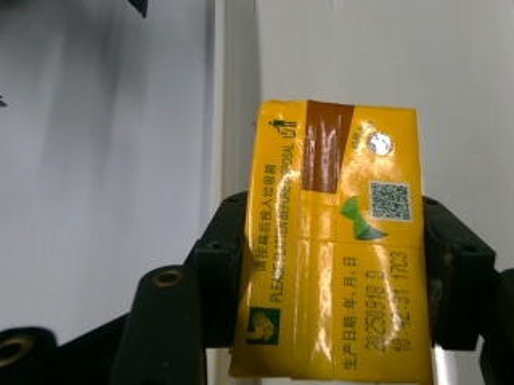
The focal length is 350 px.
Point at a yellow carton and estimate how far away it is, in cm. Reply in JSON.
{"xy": [333, 316], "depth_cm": 7.5}
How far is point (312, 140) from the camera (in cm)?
9.0
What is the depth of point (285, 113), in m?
0.093
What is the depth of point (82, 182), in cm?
19.9
